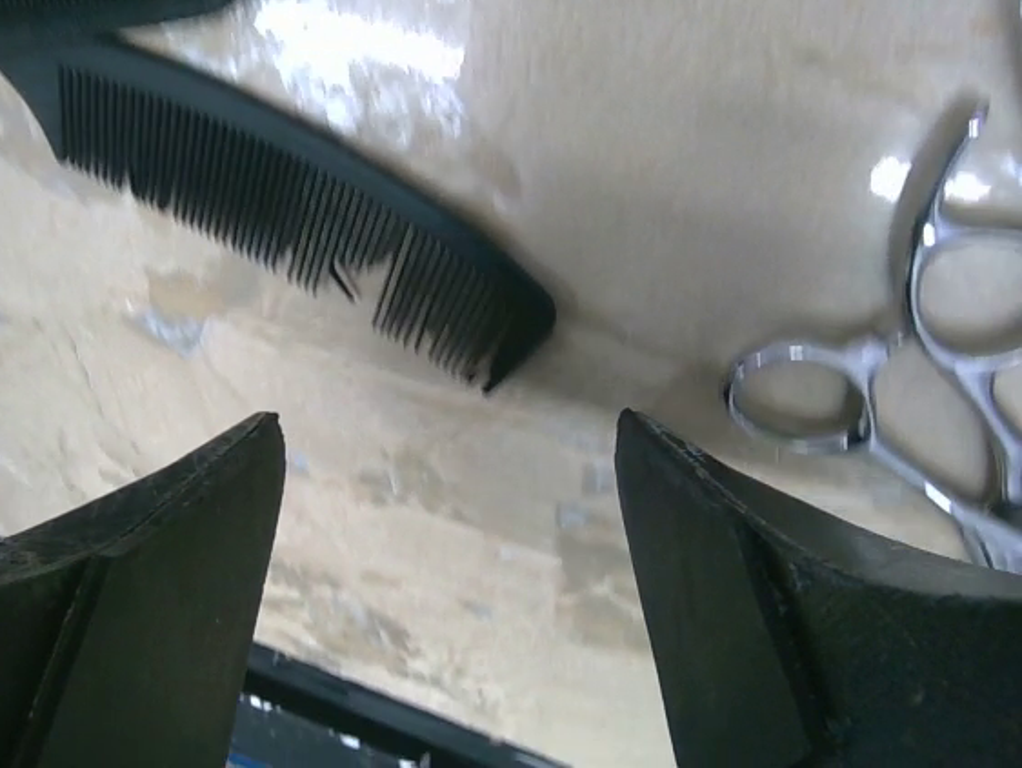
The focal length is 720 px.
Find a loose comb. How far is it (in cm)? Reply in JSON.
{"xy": [297, 213], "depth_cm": 14.8}
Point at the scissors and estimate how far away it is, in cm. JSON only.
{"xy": [864, 363], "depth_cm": 12.7}
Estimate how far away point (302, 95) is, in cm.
13.3
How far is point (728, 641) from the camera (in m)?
0.088
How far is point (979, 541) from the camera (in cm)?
14.2
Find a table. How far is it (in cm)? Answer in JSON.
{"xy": [677, 113], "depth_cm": 11.4}
